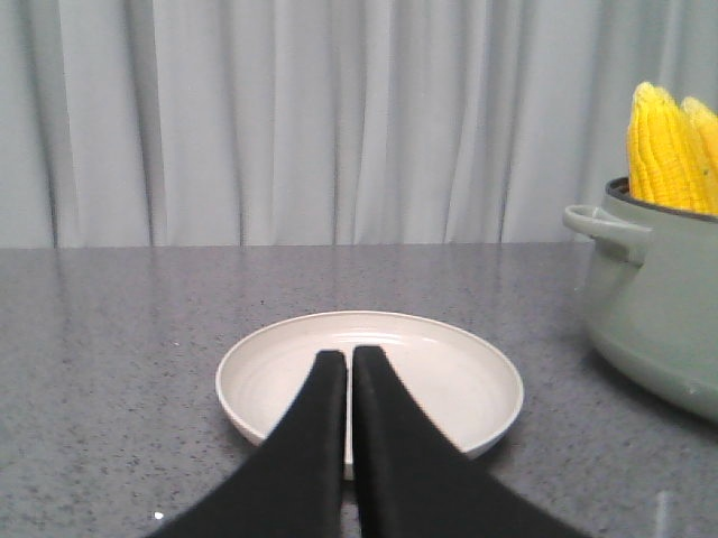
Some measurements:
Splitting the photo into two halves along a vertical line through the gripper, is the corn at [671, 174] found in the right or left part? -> right
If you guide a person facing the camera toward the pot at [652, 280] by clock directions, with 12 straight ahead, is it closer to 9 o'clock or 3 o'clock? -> 9 o'clock
